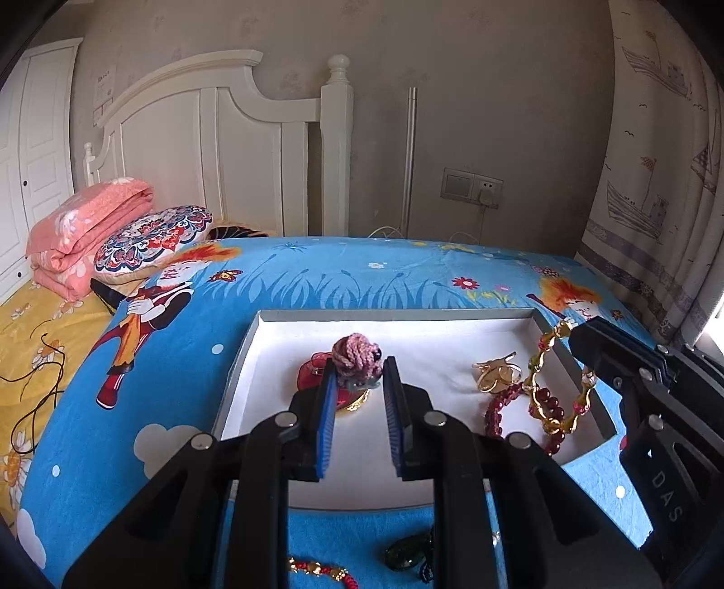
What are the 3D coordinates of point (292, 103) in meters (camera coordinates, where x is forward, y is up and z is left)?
(0.626, 0.543, 0.190)

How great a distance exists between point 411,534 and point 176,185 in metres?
1.17

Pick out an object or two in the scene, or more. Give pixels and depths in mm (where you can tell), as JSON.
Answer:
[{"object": "blue bedspread", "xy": [159, 407], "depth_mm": 181}, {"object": "white headboard", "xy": [217, 149], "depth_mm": 738}, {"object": "folded pink quilt", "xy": [86, 231]}, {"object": "red cord", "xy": [316, 568]}, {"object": "patterned pillow", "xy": [154, 240], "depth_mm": 510}, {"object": "gold ring", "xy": [497, 376]}]

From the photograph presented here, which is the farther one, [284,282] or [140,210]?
[140,210]

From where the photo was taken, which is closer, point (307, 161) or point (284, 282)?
point (284, 282)

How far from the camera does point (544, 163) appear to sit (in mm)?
608

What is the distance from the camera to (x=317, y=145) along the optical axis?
2.293 ft

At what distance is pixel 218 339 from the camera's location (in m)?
0.26

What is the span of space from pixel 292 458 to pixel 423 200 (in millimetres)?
791

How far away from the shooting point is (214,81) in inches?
23.75

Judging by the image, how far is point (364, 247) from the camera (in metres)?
0.44

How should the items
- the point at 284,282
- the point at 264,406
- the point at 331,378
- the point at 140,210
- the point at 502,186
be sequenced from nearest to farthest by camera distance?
the point at 331,378
the point at 264,406
the point at 284,282
the point at 502,186
the point at 140,210

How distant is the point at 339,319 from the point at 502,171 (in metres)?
0.69

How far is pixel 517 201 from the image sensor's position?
27.29 inches

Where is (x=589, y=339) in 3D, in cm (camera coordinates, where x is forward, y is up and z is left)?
(9.9, -2.0, -10.8)

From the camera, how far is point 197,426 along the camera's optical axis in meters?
0.17

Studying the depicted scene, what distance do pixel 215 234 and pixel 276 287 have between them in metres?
0.54

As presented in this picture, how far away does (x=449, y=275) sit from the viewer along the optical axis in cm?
38.7
